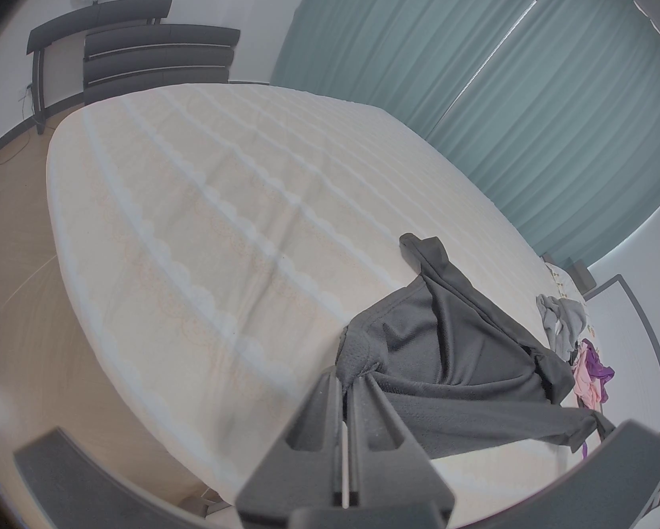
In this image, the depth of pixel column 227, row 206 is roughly 8 inches.
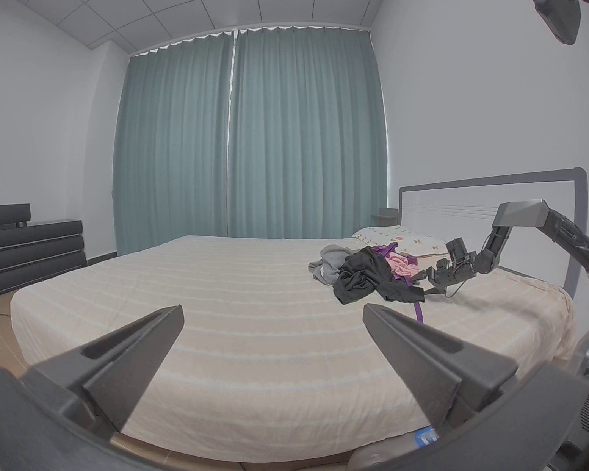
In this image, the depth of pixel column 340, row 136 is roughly 73 inches.
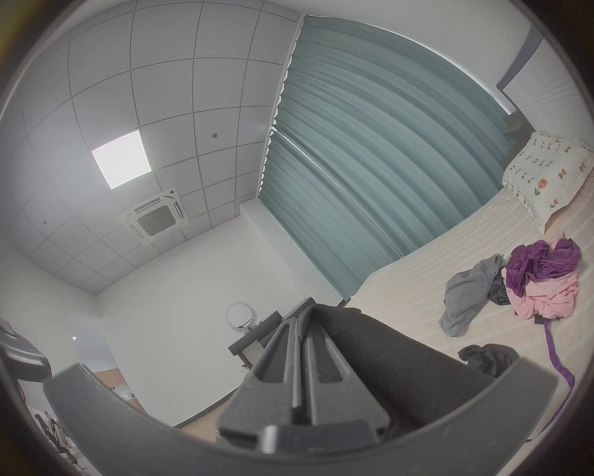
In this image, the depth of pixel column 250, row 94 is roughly 61 inches.
